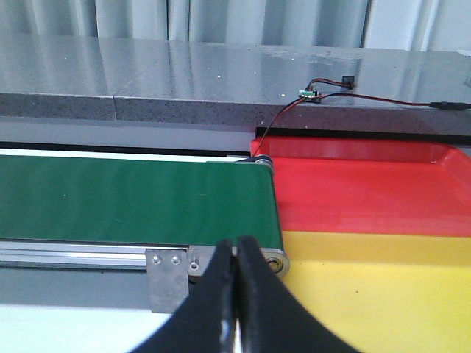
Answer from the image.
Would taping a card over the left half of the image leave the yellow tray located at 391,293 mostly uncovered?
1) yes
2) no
1) yes
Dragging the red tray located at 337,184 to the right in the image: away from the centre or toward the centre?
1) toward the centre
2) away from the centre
2) away from the centre
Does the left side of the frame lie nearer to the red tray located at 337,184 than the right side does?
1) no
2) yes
1) no
